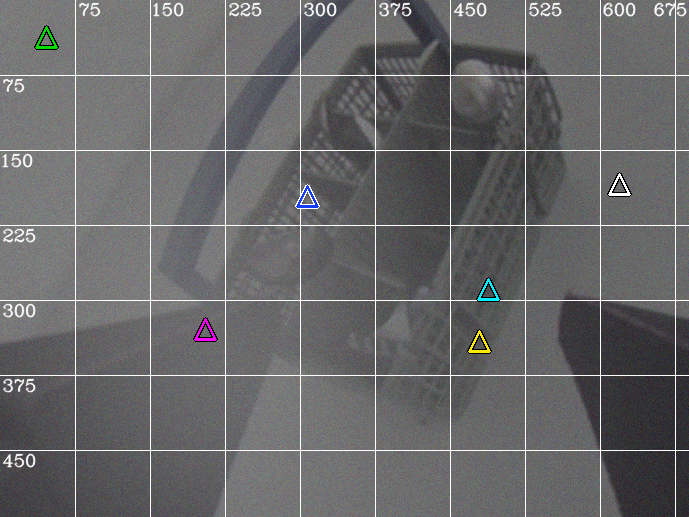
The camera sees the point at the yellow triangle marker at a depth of 0.333 m.
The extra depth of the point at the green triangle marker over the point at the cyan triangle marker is 0.271 m.
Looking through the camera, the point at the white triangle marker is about 0.336 m away.
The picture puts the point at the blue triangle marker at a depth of 0.371 m.
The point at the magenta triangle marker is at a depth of 0.079 m.
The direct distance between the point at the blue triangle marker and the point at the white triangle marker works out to 0.231 m.
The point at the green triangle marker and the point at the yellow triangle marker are 0.652 m apart.
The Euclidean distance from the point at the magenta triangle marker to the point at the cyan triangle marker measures 0.244 m.
